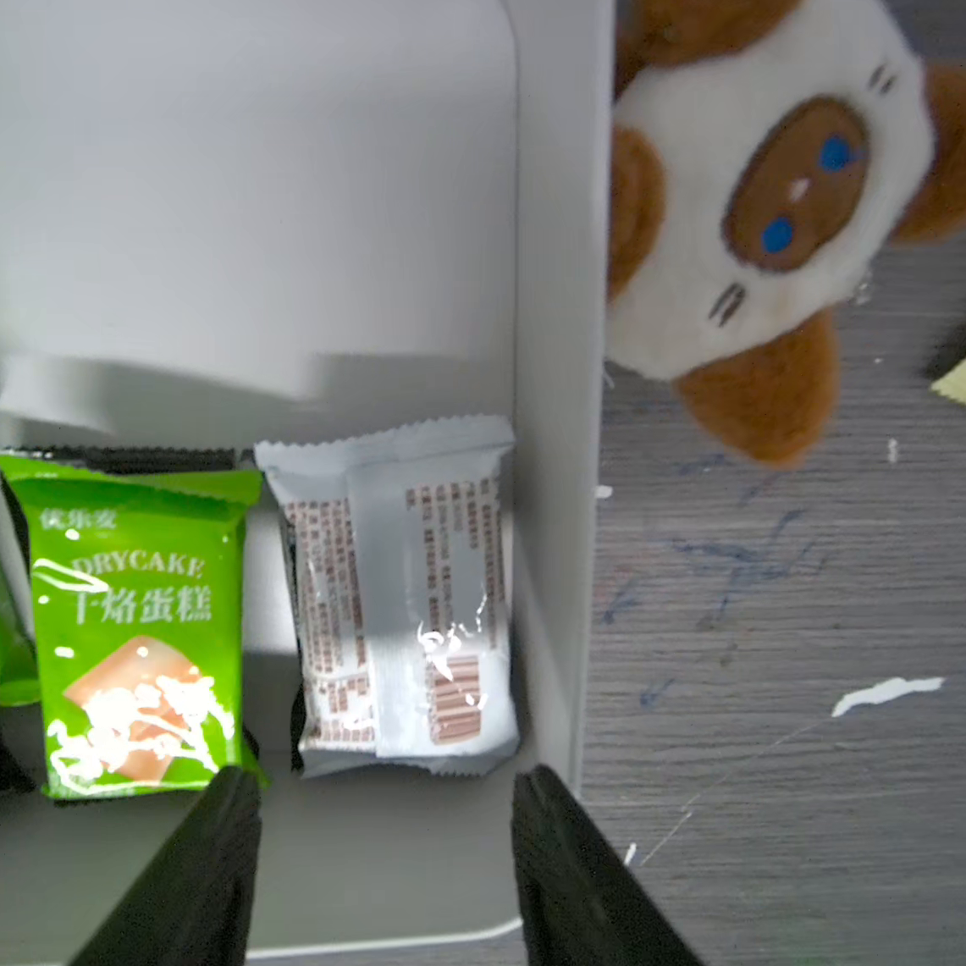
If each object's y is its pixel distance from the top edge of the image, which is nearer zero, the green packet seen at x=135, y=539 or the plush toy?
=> the plush toy
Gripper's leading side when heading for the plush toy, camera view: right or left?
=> right
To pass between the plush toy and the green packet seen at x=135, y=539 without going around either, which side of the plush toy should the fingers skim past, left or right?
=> left
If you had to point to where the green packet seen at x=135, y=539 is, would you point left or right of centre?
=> left
